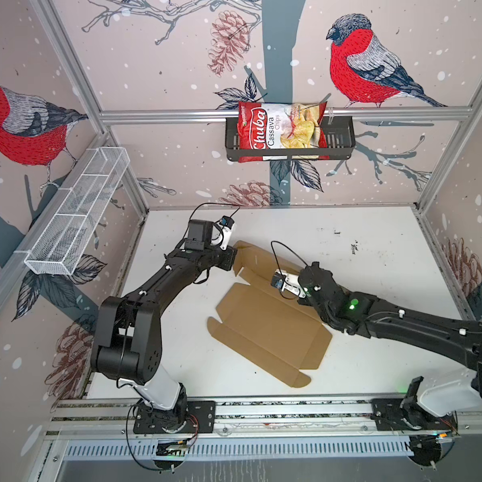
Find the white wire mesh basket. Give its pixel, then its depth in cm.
(61, 249), 71.0 cm
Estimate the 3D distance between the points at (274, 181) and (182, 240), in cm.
56.9
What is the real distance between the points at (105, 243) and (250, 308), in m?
0.554
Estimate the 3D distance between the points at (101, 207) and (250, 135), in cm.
47.5
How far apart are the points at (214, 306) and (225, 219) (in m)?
0.306
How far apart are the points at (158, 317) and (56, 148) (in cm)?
62.6
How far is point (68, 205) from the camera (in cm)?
77.1
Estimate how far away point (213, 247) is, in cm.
81.1
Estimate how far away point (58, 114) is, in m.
0.798
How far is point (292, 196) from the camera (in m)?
1.247
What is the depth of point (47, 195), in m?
0.757
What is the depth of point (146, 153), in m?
1.082
